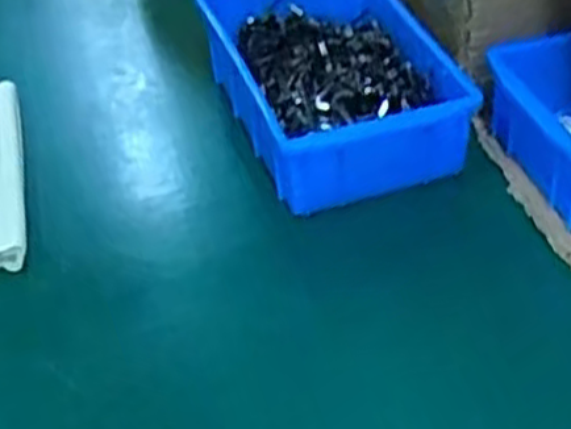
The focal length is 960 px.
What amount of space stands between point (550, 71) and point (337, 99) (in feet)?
0.49

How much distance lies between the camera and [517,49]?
0.63 metres

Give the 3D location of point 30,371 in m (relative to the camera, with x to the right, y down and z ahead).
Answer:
(-0.135, 0.084, 0.529)

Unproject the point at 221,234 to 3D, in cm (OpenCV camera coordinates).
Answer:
(-4.0, 1.3, 61.4)

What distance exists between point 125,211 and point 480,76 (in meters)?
0.25

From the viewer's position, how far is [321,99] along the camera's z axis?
2.066 feet

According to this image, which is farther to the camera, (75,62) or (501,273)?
(75,62)

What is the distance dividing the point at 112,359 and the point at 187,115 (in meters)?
0.23

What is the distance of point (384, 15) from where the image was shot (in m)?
0.70

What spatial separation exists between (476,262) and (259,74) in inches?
7.99

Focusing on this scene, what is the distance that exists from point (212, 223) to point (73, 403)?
0.16 meters

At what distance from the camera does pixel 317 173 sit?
592 mm

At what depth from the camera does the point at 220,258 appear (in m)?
0.59

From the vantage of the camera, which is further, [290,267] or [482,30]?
[482,30]

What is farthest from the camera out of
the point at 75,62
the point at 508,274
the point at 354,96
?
the point at 75,62

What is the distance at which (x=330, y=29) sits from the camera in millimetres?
680

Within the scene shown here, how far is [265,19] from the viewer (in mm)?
706

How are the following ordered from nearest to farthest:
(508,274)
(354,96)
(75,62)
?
(508,274), (354,96), (75,62)

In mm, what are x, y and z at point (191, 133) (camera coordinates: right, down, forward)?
(-66, -57, 700)

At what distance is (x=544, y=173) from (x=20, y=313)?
32.0cm

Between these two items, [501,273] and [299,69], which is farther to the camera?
[299,69]

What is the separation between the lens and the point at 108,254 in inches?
23.76

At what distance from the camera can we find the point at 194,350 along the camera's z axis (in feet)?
1.74
